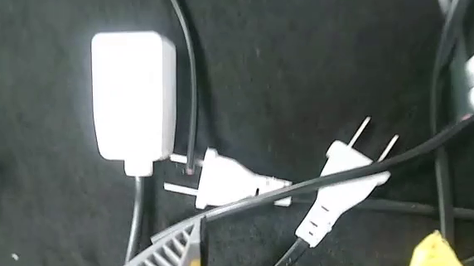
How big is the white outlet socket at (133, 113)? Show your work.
True span ≈ 5.7 cm
Endpoints: (133, 31), (133, 176)
Span in pixels = 176 − 31 = 145 px
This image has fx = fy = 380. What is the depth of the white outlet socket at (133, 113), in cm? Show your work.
Depth = focal length × true span ÷ span in pixels = 380 × 5.7 ÷ 145 = 14.9 cm
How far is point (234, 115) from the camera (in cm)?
16.0
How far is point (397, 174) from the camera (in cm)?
15.1
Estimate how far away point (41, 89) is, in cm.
17.6
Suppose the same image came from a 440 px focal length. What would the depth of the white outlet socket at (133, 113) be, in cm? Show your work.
Depth = focal length × true span ÷ span in pixels = 440 × 5.7 ÷ 145 = 17.3 cm
